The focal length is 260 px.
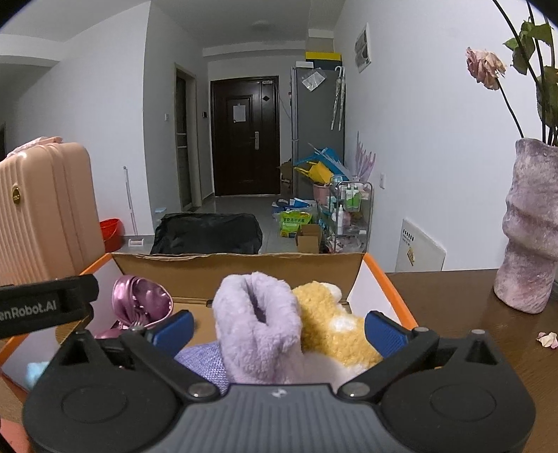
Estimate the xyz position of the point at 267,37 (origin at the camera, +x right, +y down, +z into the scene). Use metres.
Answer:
(-0.182, -3.057, 3.424)

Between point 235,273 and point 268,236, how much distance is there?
240.8 centimetres

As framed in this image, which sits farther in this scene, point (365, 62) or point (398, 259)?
point (365, 62)

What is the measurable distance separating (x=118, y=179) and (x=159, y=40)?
65.73 inches

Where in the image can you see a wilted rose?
[486, 67]

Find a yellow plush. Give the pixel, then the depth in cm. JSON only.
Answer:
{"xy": [333, 324], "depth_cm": 18.7}

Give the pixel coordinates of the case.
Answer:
[43, 208]

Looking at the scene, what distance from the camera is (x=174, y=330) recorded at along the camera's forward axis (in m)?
0.101

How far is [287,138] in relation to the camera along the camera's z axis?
4.423 meters

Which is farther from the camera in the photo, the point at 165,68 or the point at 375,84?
the point at 165,68

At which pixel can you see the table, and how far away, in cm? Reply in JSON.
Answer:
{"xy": [456, 303], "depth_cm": 29.2}

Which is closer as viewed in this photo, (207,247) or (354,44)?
(207,247)

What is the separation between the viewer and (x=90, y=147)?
2.248 metres

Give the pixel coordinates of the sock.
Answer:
[260,321]

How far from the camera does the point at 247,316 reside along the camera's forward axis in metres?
0.135

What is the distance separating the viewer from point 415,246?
108.7 centimetres

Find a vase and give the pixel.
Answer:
(534, 229)

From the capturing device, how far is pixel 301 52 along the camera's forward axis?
375.5cm

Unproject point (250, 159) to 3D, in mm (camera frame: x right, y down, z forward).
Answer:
(-497, -1190, 4552)

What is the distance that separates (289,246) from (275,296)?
2.223 meters

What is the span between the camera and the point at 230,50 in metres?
3.668

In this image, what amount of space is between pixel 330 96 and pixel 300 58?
6.702 feet

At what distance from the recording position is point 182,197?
3482 mm
